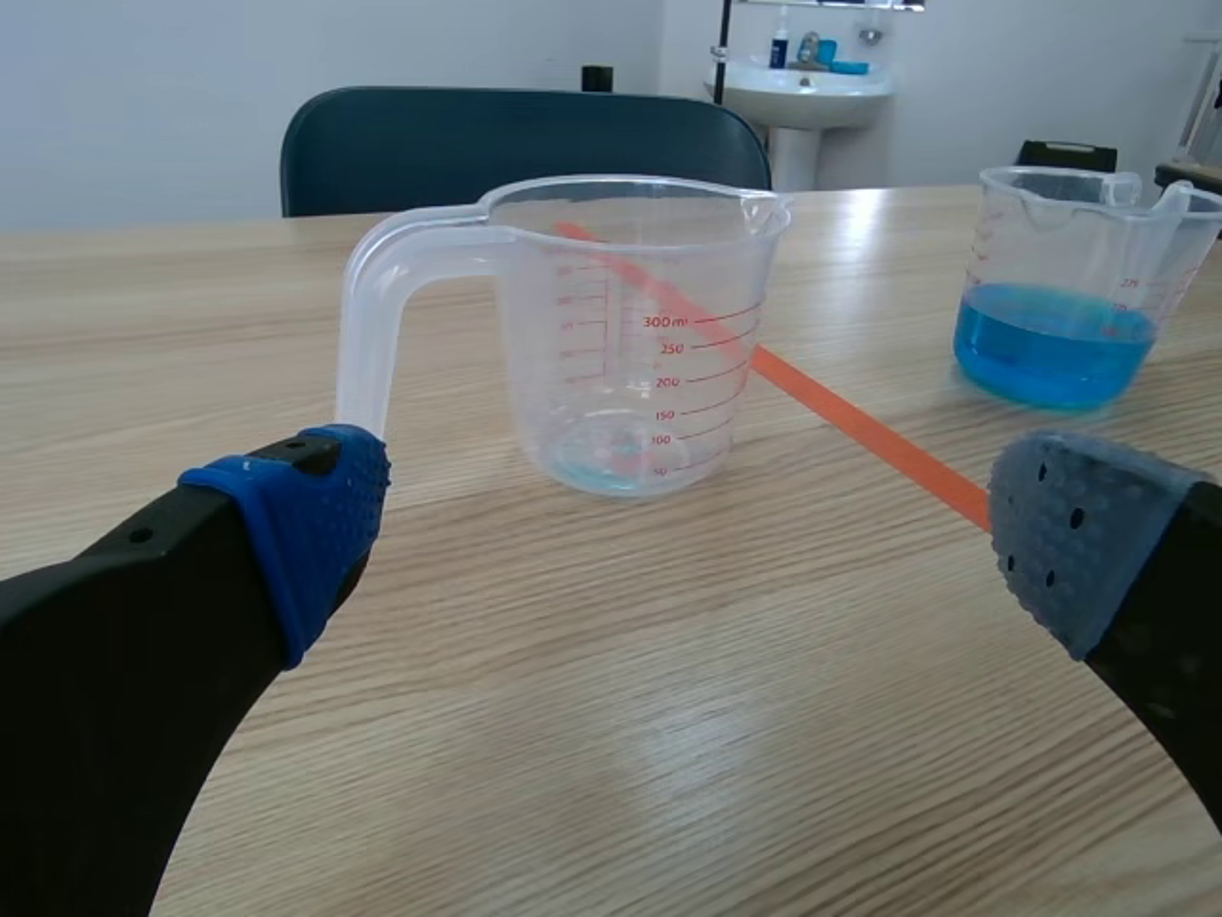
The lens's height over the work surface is 14.0 cm.
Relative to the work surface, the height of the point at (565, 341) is 5.8 cm.
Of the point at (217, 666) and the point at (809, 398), the point at (809, 398) is lower.
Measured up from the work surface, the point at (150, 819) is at 7.2 cm.
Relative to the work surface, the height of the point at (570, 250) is 8.6 cm.
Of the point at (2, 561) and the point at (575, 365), the point at (2, 561) is lower.
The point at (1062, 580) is 8.1 cm above the work surface.
